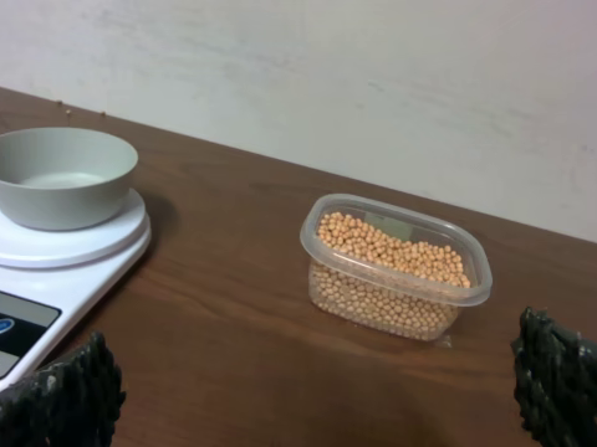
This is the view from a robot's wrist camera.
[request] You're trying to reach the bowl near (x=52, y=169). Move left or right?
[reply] left
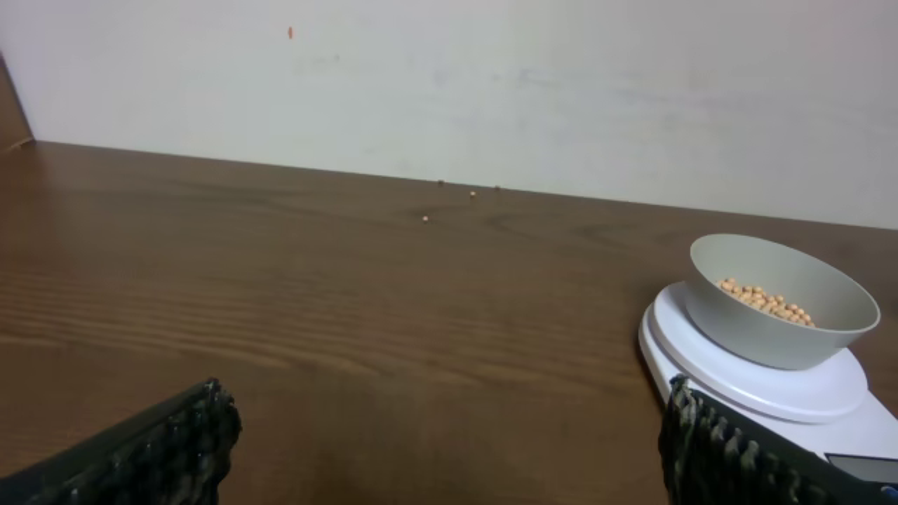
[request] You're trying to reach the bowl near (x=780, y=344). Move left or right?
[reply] right
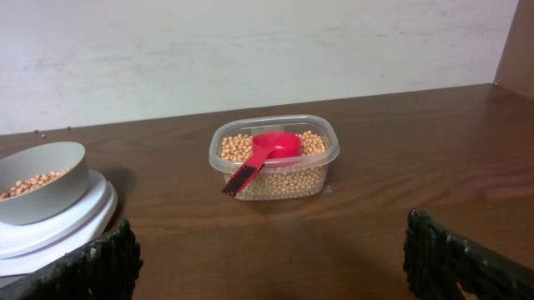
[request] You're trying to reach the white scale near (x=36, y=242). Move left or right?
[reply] left
